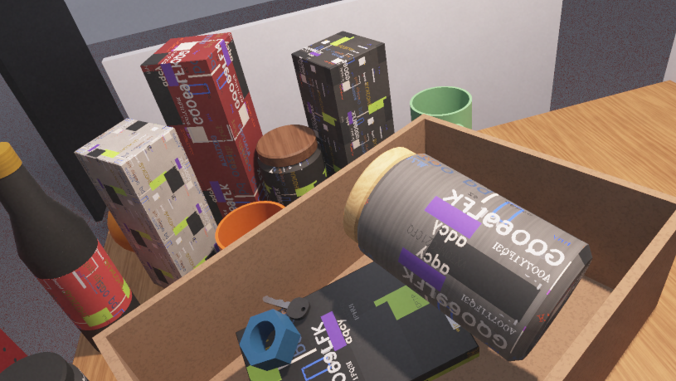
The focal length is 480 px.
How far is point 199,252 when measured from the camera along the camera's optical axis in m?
0.52

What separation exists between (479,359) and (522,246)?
6.88 inches

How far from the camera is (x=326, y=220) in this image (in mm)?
472

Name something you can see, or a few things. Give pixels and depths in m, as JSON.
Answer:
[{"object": "box", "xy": [211, 116], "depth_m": 0.500}, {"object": "bottle", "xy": [56, 245], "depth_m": 0.411}, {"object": "key", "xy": [292, 307], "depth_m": 0.392}, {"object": "nut", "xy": [260, 337], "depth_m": 0.380}]

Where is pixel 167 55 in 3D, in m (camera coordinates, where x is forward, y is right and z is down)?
(0.487, -0.173, -0.137)

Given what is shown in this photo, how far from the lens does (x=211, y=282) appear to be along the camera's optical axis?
15.83 inches

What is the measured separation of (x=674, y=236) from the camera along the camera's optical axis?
0.35 metres

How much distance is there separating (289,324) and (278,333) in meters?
0.01

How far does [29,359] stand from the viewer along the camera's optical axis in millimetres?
362

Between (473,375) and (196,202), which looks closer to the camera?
(473,375)

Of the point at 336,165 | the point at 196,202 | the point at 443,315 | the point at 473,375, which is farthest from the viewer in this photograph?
the point at 336,165

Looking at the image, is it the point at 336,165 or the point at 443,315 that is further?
the point at 336,165

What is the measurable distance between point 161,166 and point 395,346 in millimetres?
268

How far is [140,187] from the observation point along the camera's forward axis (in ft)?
1.43

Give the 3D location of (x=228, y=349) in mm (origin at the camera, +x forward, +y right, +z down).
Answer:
(445, -103, 149)

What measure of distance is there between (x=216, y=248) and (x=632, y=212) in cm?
40.7

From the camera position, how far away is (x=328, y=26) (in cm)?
89.3

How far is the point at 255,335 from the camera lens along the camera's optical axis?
0.38 m
